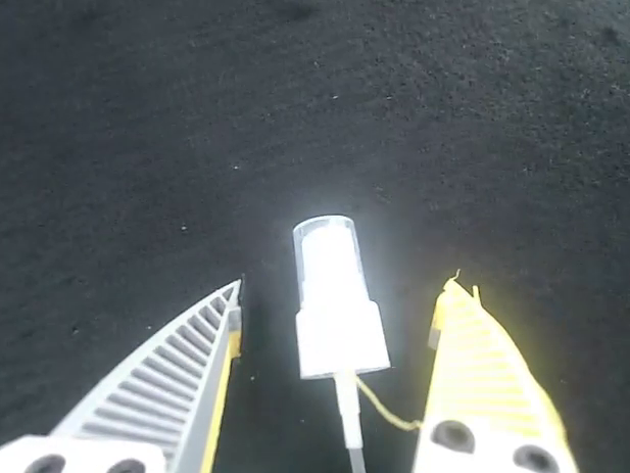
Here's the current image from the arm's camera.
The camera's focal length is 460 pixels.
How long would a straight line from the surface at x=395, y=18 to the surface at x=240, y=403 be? It's about 15.6 centimeters.
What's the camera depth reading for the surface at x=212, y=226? Looks like 15.0 centimeters.
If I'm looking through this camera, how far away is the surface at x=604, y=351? The camera is 15.4 centimeters from the surface at x=604, y=351.
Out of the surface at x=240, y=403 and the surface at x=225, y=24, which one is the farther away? The surface at x=225, y=24, it's more distant.
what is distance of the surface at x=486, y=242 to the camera Close to 16.1 centimeters.
